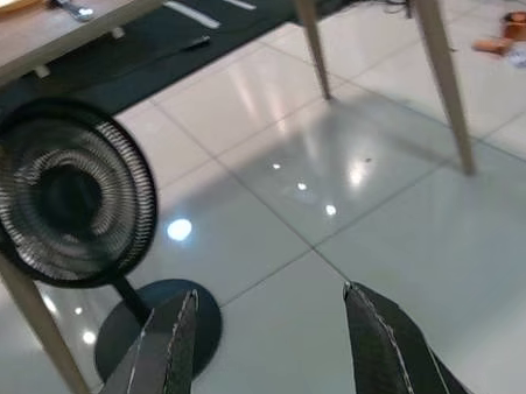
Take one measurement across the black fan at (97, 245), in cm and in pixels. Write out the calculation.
True size ≈ 23.3 cm
Endpoints: (33, 278), (156, 217)
Apparent size = √((156 - 33)² + (278 - 217)²) = 137 px
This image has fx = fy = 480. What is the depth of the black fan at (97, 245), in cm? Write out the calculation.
Distance from the camera = focal length × true size / apparent size = 480 × 23.3 / 137 = 81.6 cm
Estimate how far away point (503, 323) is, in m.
0.882
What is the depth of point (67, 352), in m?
0.909
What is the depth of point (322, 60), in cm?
145.8
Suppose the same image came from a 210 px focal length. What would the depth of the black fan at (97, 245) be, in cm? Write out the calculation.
Distance from the camera = focal length × true size / apparent size = 210 × 23.3 / 137 = 35.7 cm
